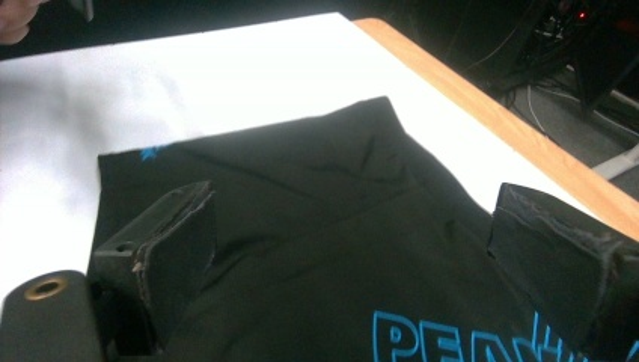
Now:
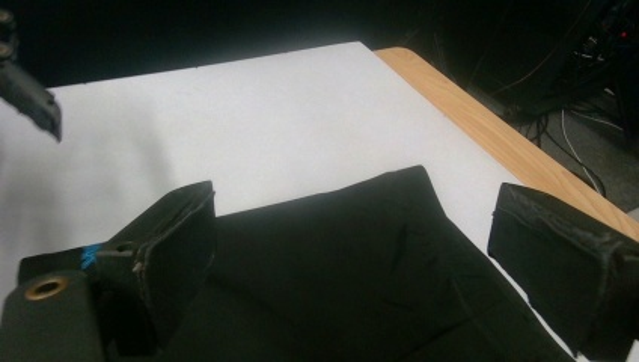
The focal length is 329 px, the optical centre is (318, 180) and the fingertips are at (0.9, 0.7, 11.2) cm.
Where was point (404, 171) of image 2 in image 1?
[373, 100]
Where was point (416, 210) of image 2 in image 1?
[382, 128]
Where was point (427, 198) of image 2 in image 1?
[391, 121]
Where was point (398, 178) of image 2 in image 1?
[368, 106]
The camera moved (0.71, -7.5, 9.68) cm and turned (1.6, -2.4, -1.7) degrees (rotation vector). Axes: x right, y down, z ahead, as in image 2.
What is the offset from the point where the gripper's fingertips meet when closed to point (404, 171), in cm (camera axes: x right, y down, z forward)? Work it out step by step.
Match in image 1: (373, 100)
Lens distortion: small
Without the rotation = (373, 100) rotated by (-1.6, 2.4, 1.7) degrees = (389, 111)
Parallax in y = 111 - 171 = -60 px
Pixels from centre = 111 - 180 = -69 px
Depth = (focal length * move down - pixels from centre * move ahead) / parallax = (329 * (-7.5) - (-69) * 9.68) / (-60) = (-2467.5 - (-667.92)) / (-60) = -1799.58 / (-60) = 30.0 cm
Right of the camera = (x - centre x) * depth / focal length = (404 - 318) * 30.0 / 329 = 7.8 cm
Down from the camera = (y - centre y) * depth / focal length = (171 - 180) * 30.0 / 329 = -0.8 cm
Offset = (right, down, depth) - fingertips = (7.8, -0.8, 30.0) - (0.9, 0.7, 11.2) = (6.9, -1.5, 18.8) cm
Between the fingers? no
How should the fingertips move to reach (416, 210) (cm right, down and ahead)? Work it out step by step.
Match in image 1: (382, 128)
Lens distortion: small
Without the rotation = (382, 128) rotated by (-1.6, 2.4, 1.7) degrees = (398, 139)
Parallax in y = 139 - 210 = -71 px
Pixels from centre = 139 - 180 = -41 px
Depth = (focal length * move down - pixels from centre * move ahead) / parallax = (329 * (-7.5) - (-41) * 9.68) / (-71) = (-2467.5 - (-396.88)) / (-71) = -2070.62 / (-71) = 29.2 cm
Right of the camera = (x - centre x) * depth / focal length = (416 - 318) * 29.2 / 329 = 8.7 cm
Down from the camera = (y - centre y) * depth / focal length = (210 - 180) * 29.2 / 329 = 2.7 cm
Offset = (right, down, depth) - fingertips = (8.7, 2.7, 29.2) - (0.9, 0.7, 11.2) = (7.8, 2.0, 18.0) cm
Between the fingers? no
